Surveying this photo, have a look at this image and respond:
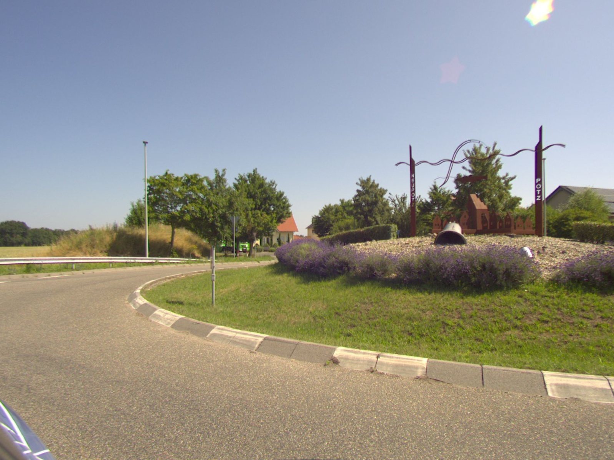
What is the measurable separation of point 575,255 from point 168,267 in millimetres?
21958

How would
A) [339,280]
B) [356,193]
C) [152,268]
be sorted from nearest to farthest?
[339,280]
[152,268]
[356,193]

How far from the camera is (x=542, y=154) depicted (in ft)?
40.4

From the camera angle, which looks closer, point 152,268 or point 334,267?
point 334,267

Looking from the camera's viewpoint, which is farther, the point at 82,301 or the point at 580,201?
the point at 580,201

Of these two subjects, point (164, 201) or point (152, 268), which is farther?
point (164, 201)

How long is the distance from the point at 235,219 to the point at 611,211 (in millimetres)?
36142

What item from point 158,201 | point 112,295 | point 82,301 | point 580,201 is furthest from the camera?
point 580,201

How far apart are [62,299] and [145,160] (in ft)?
55.0

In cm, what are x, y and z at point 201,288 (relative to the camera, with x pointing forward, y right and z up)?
(1254, -343, -186)

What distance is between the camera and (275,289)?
9.13m

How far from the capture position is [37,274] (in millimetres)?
18532

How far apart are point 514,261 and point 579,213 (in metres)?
34.3

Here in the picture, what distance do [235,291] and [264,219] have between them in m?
30.2

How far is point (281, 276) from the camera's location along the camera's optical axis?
1053 cm

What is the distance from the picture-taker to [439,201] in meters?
40.1

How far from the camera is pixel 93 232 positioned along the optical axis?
33.6 m

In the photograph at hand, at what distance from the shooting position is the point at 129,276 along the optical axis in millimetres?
18382

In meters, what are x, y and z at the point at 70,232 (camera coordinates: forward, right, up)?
(31.61, -19.26, -0.20)

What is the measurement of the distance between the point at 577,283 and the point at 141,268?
2221cm

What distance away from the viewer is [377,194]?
5316 cm

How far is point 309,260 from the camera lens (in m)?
10.3

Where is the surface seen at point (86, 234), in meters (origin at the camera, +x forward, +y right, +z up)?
(32.69, -18.57, -0.33)
